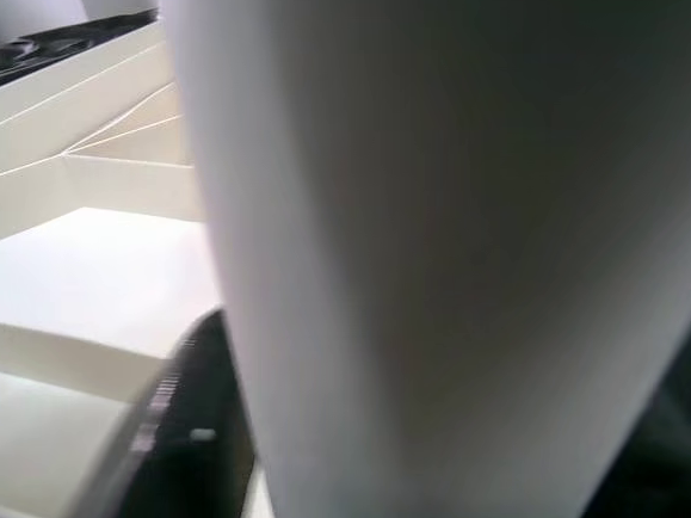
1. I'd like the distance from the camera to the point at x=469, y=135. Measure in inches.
Approximately 1.7 inches.
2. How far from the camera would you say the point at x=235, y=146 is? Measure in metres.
It's 0.058 metres away.
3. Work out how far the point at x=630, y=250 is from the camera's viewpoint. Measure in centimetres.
The camera is 5.0 centimetres from the point at x=630, y=250.
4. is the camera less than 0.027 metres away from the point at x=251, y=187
No
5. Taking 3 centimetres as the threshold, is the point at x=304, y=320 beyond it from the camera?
Yes
